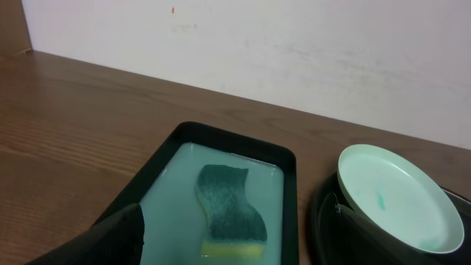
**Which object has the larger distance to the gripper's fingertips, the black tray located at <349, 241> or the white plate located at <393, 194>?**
the white plate

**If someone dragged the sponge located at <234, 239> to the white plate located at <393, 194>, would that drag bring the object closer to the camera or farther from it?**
farther

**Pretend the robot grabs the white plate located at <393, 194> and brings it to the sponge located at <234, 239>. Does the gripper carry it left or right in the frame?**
left

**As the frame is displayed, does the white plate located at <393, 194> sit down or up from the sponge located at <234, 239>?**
up

